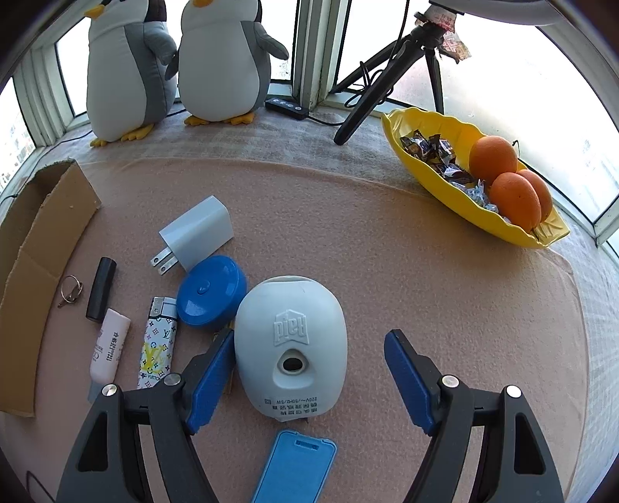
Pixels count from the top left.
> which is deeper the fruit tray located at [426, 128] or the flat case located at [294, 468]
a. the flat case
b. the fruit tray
b
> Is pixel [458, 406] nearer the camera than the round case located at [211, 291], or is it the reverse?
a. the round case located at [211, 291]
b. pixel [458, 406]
b
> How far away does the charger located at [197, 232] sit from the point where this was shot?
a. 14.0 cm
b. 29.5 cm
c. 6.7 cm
a
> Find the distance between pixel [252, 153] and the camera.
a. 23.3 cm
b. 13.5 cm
a
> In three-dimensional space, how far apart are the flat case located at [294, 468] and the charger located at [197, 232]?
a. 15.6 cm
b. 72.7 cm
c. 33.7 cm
a
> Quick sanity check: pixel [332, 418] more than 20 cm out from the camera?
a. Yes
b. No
b
